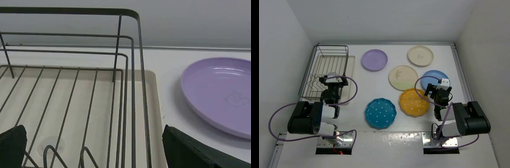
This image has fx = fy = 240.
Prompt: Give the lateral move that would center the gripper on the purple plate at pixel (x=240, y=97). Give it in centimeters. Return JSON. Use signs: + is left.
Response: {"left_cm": -25.0}

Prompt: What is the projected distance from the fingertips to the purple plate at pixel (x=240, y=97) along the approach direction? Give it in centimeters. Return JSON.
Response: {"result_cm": 19.1}

